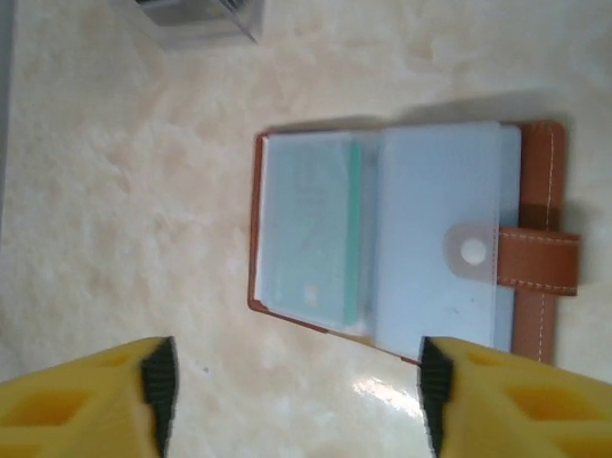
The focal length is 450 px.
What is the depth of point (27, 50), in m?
0.53
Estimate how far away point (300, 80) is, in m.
0.25
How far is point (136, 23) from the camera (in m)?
0.37
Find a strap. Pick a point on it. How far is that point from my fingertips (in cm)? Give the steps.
Where the fingertips would meet: pixel (299, 358), depth: about 9.3 cm
Strap: pixel (538, 259), depth: about 15.3 cm
Forward = object depth - fingertip depth = 15.3 - 9.3 = 6.0 cm
Right of the fingertips: about 8.3 cm
Down from the fingertips: about -1.1 cm
Straight-line distance = sqrt(forward^2 + right^2 + down^2) = sqrt(6.0^2 + 8.3^2 + (-1.1)^2) = 10.3 cm
